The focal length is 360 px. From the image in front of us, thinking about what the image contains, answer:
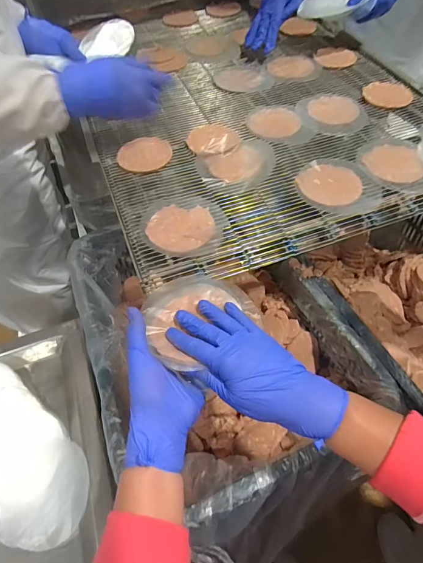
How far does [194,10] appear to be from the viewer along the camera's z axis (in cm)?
88.9

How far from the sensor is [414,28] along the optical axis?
0.854 meters

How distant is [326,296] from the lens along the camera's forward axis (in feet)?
1.828

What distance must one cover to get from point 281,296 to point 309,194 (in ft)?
0.651

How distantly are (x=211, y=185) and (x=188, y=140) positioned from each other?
11.2 cm

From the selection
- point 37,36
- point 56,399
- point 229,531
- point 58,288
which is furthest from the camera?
point 58,288

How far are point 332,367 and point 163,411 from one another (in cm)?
34.4

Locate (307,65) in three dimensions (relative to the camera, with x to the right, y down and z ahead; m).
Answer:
(0.193, -0.433, 0.718)

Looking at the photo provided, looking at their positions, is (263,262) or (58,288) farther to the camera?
(58,288)

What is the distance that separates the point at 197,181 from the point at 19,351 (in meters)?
0.408

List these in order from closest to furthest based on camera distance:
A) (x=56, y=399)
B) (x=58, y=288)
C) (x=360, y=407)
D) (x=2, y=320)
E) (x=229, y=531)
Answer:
1. (x=360, y=407)
2. (x=229, y=531)
3. (x=56, y=399)
4. (x=58, y=288)
5. (x=2, y=320)

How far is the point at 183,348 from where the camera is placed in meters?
0.368

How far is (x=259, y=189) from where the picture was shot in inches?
21.10

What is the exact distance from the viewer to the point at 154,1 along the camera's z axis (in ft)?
2.799

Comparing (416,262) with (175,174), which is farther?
(416,262)

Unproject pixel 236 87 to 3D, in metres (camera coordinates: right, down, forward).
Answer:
(0.049, -0.377, 0.694)

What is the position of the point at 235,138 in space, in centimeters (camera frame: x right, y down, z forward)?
(3.8, -23.1, 57.5)

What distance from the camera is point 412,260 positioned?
0.693m

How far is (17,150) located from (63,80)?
23.5 cm

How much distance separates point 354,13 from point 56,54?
57.6 centimetres

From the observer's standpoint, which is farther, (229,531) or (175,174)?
(175,174)

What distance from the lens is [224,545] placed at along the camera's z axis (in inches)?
20.85

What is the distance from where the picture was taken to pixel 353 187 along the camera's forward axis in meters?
0.521
